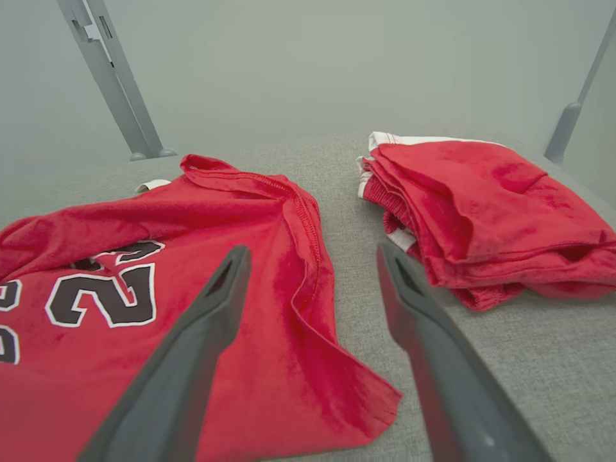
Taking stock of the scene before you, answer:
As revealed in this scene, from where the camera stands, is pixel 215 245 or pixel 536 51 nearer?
pixel 215 245

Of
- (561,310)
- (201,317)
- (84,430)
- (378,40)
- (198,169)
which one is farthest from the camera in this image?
(378,40)

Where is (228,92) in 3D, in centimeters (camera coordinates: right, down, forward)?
(-16.2, -28.3, 64.2)

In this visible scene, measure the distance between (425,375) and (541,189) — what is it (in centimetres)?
24.4

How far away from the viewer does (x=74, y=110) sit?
632 millimetres

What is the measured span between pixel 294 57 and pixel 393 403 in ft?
2.045

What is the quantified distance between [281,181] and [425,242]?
0.423 ft

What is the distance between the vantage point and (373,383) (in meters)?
0.153

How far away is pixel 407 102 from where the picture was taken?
68.9cm

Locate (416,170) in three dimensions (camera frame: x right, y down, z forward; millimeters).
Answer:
(72, -40, 212)

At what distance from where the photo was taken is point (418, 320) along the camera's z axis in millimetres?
79

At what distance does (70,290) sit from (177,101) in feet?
1.767

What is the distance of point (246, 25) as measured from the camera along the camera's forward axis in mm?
567

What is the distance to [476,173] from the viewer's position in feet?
0.801

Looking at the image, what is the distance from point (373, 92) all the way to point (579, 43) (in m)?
0.435

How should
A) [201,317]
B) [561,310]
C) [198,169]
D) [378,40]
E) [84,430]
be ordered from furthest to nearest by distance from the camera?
[378,40]
[198,169]
[561,310]
[84,430]
[201,317]

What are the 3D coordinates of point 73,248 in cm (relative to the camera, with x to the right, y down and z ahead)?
(-17.4, 1.3, 22.8)

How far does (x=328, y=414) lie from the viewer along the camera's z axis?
14.9 cm

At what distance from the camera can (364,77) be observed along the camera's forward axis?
0.646 metres

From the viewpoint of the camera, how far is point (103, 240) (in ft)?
0.775

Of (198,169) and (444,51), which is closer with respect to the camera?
(198,169)

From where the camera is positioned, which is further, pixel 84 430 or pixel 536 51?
pixel 536 51

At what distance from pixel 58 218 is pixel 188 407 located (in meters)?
0.233
